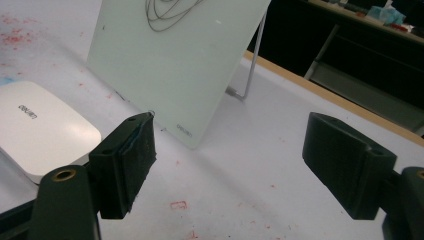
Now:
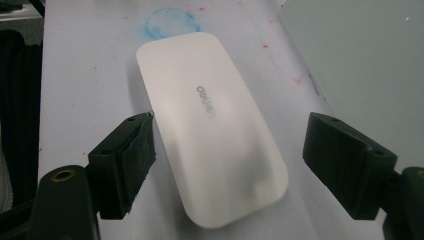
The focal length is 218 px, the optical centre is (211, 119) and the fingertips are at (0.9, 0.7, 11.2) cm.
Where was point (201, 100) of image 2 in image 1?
[23, 111]
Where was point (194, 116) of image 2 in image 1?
[19, 120]
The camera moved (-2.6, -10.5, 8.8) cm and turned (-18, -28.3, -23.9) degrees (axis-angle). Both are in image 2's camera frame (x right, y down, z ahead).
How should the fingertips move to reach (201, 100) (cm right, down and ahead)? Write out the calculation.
Same point in image 1: (23, 111)
Lens distortion: small
Corrected for the turn = (23, 111) rotated by (18, 28.3, 23.9) degrees = (180, 3)
Shift in y = 3 - 100 = -97 px
Pixels from centre = 3 - 119 = -116 px
Depth = (focal length * move down - pixels from centre * move ahead) / shift = (218 * (-10.5) - (-116) * 8.8) / (-97) = (-2289 - (-1020.8)) / (-97) = -1268.2 / (-97) = 13.1 cm
Right of the camera = (x - centre x) * depth / focal length = (201 - 211) * 13.1 / 218 = -0.6 cm
Down from the camera = (y - centre y) * depth / focal length = (100 - 119) * 13.1 / 218 = -1.1 cm
Offset = (right, down, depth) - fingertips = (-0.6, -1.1, 13.1) - (0.9, 0.7, 11.2) = (-1.5, -1.8, 1.9) cm
Between the fingers? no
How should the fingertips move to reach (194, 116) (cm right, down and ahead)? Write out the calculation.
Same point in image 1: (19, 120)
Lens distortion: small
Corrected for the turn = (19, 120) rotated by (18, 28.3, 23.9) degrees = (176, 11)
Shift in y = 11 - 116 = -105 px
Pixels from centre = 11 - 119 = -108 px
Depth = (focal length * move down - pixels from centre * move ahead) / shift = (218 * (-10.5) - (-108) * 8.8) / (-105) = (-2289 - (-950.4)) / (-105) = -1338.6 / (-105) = 12.7 cm
Right of the camera = (x - centre x) * depth / focal length = (194 - 211) * 12.7 / 218 = -1.0 cm
Down from the camera = (y - centre y) * depth / focal length = (116 - 119) * 12.7 / 218 = -0.2 cm
Offset = (right, down, depth) - fingertips = (-1.0, -0.2, 12.7) - (0.9, 0.7, 11.2) = (-1.9, -0.9, 1.5) cm
Between the fingers? no
